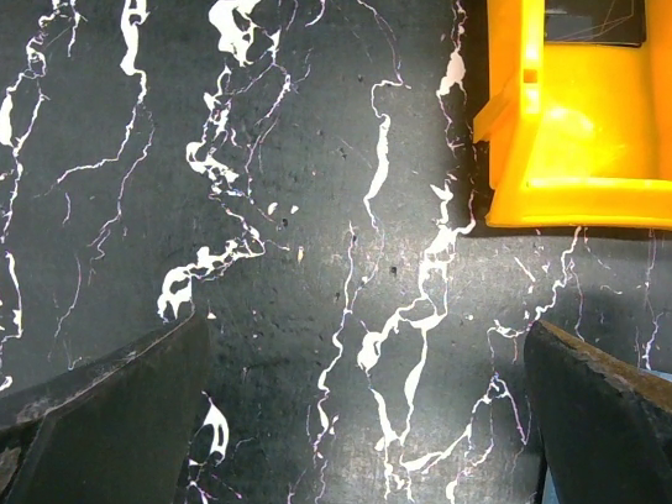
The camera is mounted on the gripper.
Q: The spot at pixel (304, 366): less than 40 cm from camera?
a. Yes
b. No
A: a
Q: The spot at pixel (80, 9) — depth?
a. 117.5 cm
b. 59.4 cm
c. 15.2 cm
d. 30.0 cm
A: d
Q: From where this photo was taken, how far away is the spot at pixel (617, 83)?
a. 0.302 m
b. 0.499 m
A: a
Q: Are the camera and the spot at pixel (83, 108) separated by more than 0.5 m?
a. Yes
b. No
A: b
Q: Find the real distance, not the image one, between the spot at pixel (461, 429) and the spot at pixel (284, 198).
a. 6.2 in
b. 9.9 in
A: a
